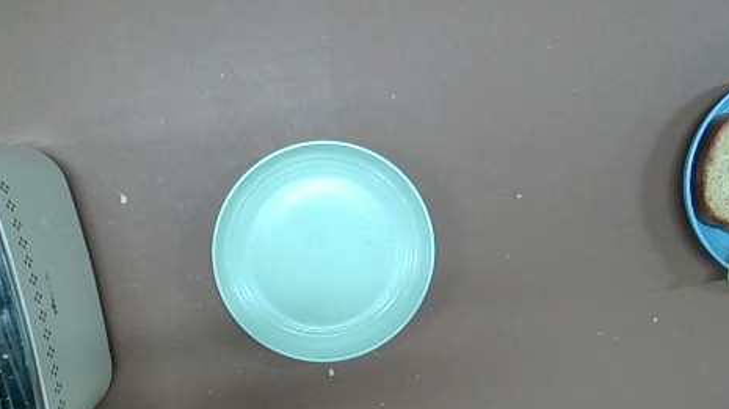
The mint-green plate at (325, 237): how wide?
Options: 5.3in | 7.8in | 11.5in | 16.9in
7.8in
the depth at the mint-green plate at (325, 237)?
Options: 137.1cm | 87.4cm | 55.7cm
55.7cm
